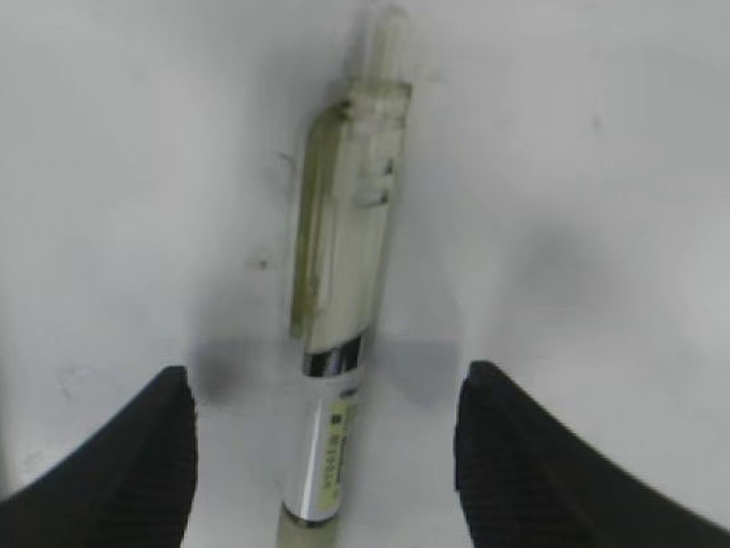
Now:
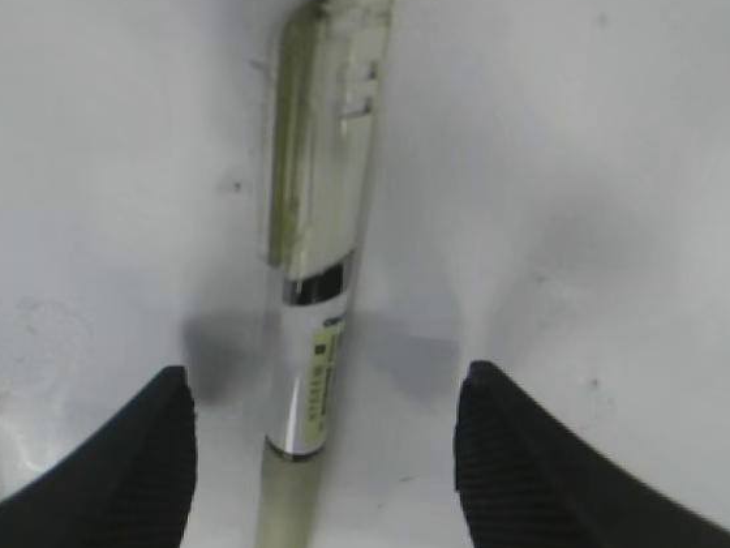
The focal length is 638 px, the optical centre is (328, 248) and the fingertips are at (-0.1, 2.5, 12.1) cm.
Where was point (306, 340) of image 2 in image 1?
[323, 410]
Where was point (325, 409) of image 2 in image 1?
[340, 476]
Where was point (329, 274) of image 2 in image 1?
[346, 348]
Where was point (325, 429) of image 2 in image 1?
[340, 495]
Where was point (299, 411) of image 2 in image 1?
[315, 479]
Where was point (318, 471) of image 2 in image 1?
[332, 538]
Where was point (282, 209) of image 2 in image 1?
[304, 286]
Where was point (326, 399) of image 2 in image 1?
[341, 467]
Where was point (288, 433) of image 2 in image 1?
[304, 500]
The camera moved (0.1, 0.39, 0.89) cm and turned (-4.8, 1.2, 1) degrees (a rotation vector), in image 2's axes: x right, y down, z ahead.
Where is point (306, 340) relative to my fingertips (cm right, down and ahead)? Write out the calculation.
Match in image 1: (323, 410)
Lens distortion: small
Without the rotation = (323, 410) rotated by (4.8, -1.2, -1) degrees = (312, 354)
Disparity in y = 354 - 340 = 14 px
Pixels from centre = 354 - 248 = 106 px
Depth = (focal length × move down - pixels from centre × move ahead) / disparity = (638 × 0.39 - 106 × 0.89) / 14 = (248.82 - 94.34) / 14 = 154.48 / 14 = 11.0 cm
Right of the camera = (x - centre x) × depth / focal length = (306 - 328) × 11.0 / 638 = -0.4 cm
Down from the camera = (y - centre y) × depth / focal length = (340 - 248) × 11.0 / 638 = 1.6 cm
Offset = (right, down, depth) - fingertips = (-0.4, 1.6, 11.0) - (-0.1, 2.5, 12.1) = (-0.3, -0.9, -1.1) cm
Between the fingers? maybe
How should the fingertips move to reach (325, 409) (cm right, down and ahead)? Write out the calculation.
Match in image 1: (340, 476)
Lens distortion: small
Without the rotation = (340, 476) rotated by (4.8, -1.2, -1) degrees = (330, 417)
Disparity in y = 417 - 409 = 8 px, too small to triangulate
Depth by eye ≈ 11.9 cm
Right of the camera = (x - centre x) × depth / focal length = (325 - 328) × 11.9 / 638 = -0.1 cm
Down from the camera = (y - centre y) × depth / focal length = (409 - 248) × 11.9 / 638 = 3.0 cm
Offset = (right, down, depth) - fingertips = (-0.1, 3.0, 11.9) - (-0.1, 2.5, 12.1) = (0.0, 0.5, -0.2) cm
Between the fingers? yes
